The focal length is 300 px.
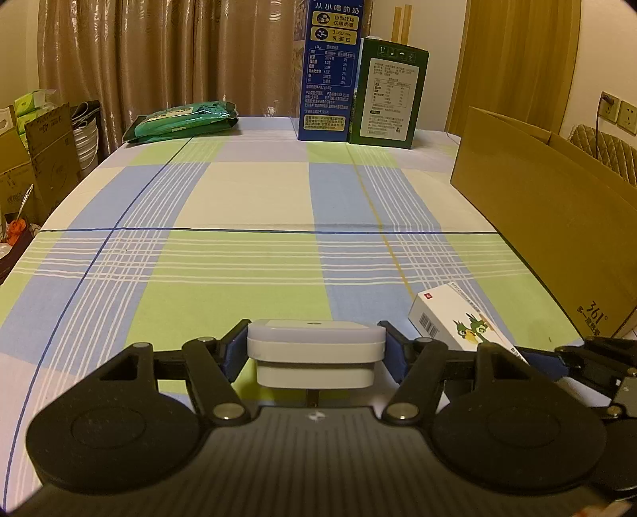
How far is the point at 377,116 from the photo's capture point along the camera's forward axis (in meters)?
0.469

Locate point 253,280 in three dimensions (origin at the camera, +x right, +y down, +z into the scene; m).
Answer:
(-0.049, 0.020, 0.225)

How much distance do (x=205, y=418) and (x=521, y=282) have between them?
0.301m

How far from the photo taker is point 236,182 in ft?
1.145

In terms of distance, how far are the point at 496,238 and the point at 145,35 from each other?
5.055ft

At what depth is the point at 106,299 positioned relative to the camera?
189mm

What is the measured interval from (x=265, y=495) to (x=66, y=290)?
0.834ft

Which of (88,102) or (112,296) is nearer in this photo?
(112,296)

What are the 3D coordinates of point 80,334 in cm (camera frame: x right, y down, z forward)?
(-17.0, 5.7, 15.8)

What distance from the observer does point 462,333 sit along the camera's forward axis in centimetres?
16.4

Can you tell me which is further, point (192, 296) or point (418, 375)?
point (192, 296)

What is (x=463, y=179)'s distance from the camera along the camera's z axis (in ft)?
1.237

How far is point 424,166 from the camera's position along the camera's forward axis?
455 millimetres

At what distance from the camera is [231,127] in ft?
1.743

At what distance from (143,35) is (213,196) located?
1.308 meters

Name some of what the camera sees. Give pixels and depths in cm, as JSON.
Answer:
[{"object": "white plug-in night light", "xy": [315, 352], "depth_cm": 11.3}, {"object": "green carton", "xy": [388, 96], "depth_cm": 44.7}, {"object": "green packet", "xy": [183, 119], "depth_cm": 45.6}, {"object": "checked tablecloth", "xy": [239, 255], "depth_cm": 24.7}, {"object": "open brown cardboard box", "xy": [557, 223], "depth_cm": 21.9}, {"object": "blue milk carton", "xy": [331, 72], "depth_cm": 41.9}]

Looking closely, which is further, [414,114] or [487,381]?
[414,114]

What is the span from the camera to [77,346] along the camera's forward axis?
0.491 feet
